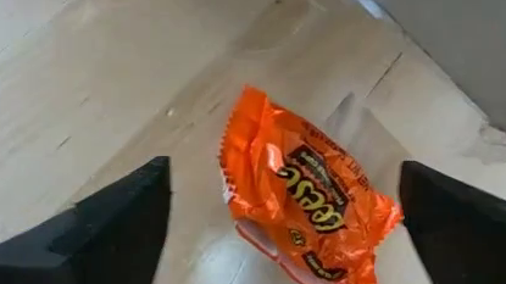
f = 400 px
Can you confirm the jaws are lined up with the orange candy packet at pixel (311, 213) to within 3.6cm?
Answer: yes
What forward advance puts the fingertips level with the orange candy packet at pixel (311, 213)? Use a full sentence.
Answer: To be level with the orange candy packet at pixel (311, 213), the gripper must still advance 1.4cm.
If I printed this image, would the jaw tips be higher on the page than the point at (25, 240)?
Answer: Yes.
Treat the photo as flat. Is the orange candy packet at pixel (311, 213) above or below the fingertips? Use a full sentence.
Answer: The orange candy packet at pixel (311, 213) appears below the fingertips in the photo.
